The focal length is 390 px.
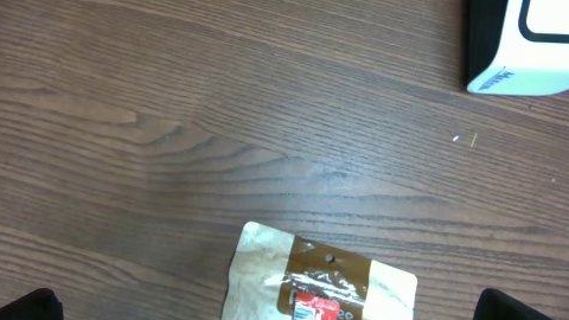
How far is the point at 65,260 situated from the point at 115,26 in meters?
0.21

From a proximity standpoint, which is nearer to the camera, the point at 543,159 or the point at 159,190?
the point at 159,190

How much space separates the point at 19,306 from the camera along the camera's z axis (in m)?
0.07

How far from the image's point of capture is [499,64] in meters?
0.30

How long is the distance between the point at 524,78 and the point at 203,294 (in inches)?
12.33

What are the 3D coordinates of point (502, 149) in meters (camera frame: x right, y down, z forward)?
(0.191, -0.008, 0.350)

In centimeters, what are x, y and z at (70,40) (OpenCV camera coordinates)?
(-18.7, -10.4, 32.8)

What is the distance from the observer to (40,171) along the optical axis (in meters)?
0.32

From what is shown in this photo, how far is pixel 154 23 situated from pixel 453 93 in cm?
27.0

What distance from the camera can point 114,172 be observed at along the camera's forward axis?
32.2cm

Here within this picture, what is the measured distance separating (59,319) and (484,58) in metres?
0.34

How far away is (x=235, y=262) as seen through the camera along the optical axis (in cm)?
31.9

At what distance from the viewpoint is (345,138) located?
0.34m

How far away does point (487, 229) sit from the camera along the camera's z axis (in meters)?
0.34

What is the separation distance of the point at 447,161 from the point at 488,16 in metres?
0.12

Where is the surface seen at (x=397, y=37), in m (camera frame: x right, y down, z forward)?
(0.099, -0.108, 0.352)

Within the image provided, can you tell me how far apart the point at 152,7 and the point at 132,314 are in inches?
10.48

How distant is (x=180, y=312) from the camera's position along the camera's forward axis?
31.6 centimetres

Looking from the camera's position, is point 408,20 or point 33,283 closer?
point 33,283

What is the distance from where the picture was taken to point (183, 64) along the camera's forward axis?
13.15 inches
